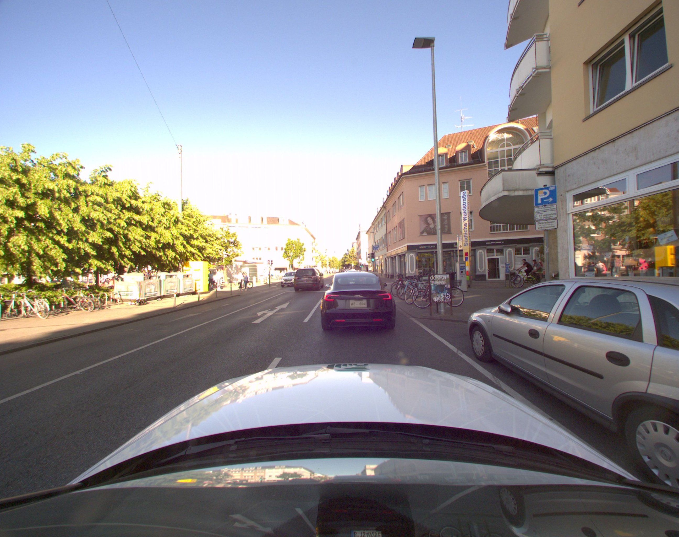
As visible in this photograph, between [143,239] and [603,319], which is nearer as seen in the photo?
[603,319]

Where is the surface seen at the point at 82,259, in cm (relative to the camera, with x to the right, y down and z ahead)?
(-1323, -36, 1283)

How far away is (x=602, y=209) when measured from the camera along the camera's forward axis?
24.8 ft

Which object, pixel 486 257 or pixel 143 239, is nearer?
pixel 143 239

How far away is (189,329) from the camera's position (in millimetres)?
7101

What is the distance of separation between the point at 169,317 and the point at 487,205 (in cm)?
1290

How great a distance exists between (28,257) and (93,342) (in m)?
7.13

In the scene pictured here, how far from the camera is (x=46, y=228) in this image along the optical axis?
34.3 ft

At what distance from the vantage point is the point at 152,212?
15.6 meters

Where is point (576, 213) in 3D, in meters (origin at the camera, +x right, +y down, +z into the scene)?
(6.85, -1.57, 7.50)

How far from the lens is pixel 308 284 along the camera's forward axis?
17792mm

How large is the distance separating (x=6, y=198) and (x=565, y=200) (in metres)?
18.4

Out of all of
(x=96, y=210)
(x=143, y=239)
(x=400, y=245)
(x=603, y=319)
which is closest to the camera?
(x=603, y=319)

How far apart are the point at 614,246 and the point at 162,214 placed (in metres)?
21.2

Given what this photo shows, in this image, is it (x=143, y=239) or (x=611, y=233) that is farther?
(x=143, y=239)

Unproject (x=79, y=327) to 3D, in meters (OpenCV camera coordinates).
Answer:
(-8.47, 1.92, 8.13)

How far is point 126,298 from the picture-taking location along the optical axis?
13610mm

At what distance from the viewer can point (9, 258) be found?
954 centimetres

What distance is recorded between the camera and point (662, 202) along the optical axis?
1133 centimetres

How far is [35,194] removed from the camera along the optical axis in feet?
33.9

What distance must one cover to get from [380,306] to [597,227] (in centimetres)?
729

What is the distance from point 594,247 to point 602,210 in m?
1.09

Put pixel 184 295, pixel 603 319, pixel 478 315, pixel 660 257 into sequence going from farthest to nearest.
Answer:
1. pixel 184 295
2. pixel 660 257
3. pixel 478 315
4. pixel 603 319
